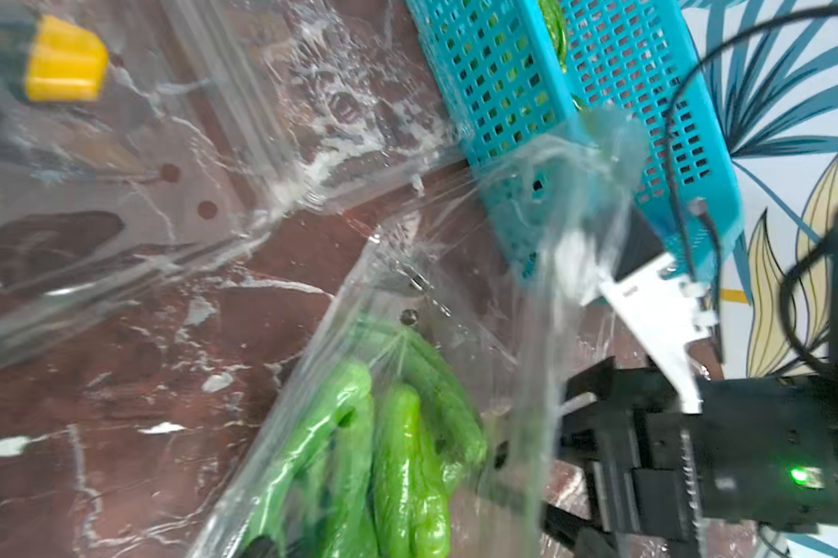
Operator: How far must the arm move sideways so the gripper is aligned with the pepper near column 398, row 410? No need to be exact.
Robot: left: 1 cm
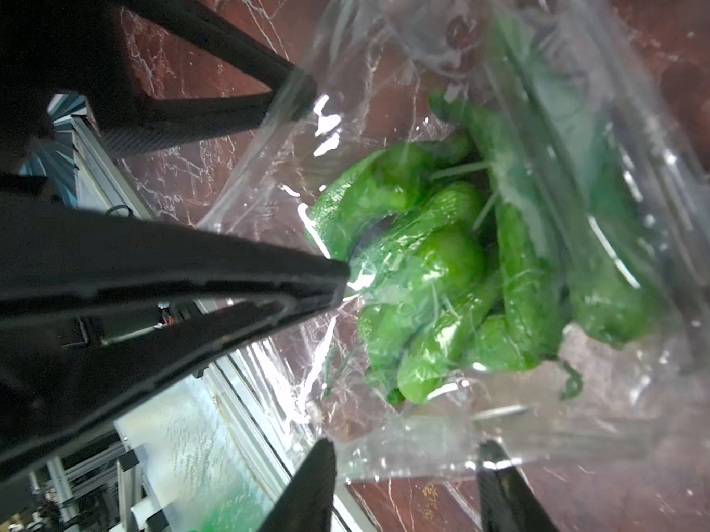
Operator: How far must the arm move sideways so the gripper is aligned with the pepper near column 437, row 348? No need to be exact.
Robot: right: 1 cm
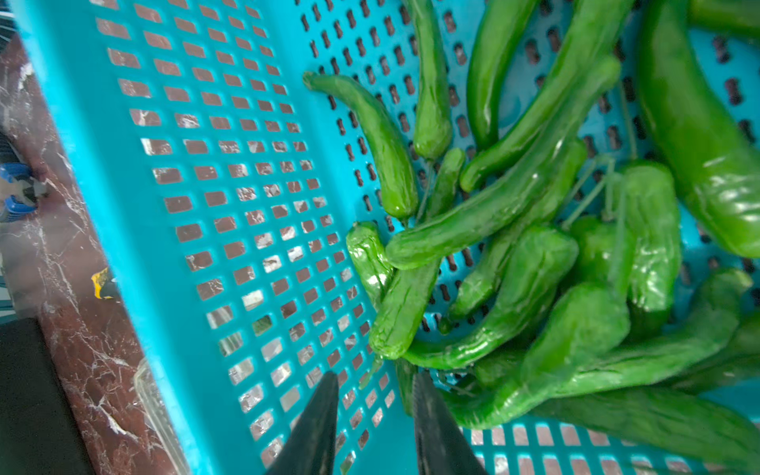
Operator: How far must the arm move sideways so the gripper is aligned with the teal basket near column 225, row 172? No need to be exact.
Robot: left: 7 cm
